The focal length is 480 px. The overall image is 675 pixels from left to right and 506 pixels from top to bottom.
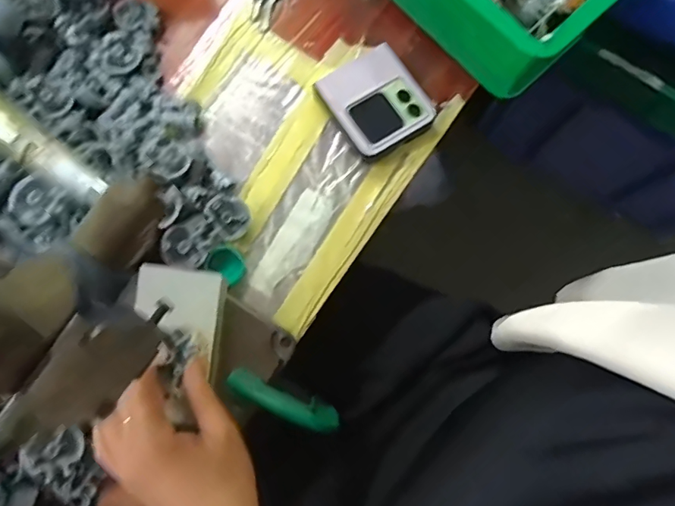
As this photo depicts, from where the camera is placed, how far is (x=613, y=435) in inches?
8.56

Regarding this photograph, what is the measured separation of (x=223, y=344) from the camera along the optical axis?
368mm

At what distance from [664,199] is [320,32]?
94.6 cm

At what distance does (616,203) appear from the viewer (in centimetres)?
112.6

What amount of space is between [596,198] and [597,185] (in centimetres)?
3.5

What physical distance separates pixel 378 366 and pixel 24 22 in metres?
0.462

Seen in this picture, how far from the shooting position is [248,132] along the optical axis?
44.2 centimetres

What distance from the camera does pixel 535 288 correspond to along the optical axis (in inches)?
48.98

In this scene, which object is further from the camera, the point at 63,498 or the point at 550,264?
the point at 550,264

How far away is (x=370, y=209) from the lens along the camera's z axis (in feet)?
1.385

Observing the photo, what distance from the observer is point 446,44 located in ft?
1.433

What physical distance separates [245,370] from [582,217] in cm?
107.5

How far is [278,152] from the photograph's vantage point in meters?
0.430

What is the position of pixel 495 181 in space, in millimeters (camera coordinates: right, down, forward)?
(402, -182, 1228)

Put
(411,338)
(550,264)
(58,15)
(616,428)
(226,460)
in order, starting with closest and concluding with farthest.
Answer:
(616,428) → (226,460) → (58,15) → (411,338) → (550,264)

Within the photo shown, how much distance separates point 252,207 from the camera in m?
0.424

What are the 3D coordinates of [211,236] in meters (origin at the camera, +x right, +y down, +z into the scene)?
(-0.103, -0.013, 0.396)

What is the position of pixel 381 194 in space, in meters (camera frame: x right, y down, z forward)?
(0.039, -0.052, 0.426)

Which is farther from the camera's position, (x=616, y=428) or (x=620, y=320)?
(x=620, y=320)

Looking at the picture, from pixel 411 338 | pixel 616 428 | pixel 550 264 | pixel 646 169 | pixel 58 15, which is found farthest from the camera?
pixel 550 264

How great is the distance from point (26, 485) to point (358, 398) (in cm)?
29.5

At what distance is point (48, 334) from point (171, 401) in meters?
0.192
